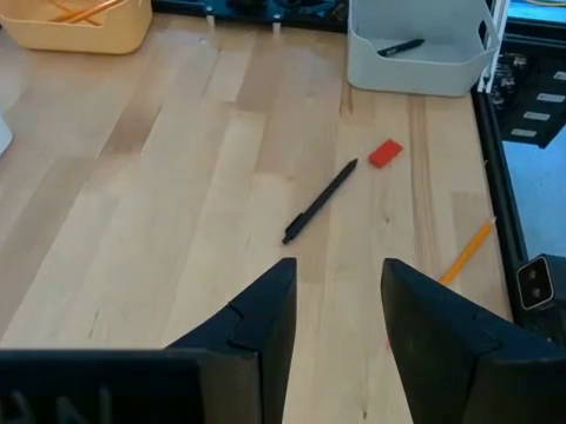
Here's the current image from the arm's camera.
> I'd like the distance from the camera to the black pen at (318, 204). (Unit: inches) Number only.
16.9
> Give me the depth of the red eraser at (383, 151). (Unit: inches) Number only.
18.7
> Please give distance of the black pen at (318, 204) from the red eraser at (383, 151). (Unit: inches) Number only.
4.7
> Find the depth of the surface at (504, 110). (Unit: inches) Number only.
26.6
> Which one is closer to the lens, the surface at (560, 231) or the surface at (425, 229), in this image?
surface at (425, 229)
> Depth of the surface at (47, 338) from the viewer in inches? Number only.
13.9
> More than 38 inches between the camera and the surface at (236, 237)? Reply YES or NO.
NO
